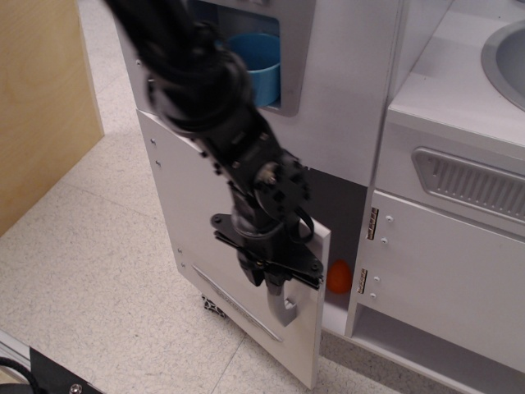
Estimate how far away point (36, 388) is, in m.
0.256
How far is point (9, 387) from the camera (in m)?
0.257
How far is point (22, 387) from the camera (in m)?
0.257
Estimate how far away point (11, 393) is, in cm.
25.5
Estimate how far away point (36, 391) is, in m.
0.255
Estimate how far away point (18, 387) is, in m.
0.257
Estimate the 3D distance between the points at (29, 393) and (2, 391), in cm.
1.4
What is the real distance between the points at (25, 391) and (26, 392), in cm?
0.1
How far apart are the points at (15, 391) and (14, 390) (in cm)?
0.1
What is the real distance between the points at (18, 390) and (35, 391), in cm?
0.9
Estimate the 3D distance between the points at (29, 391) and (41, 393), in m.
0.006
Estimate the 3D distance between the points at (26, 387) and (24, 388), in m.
0.001
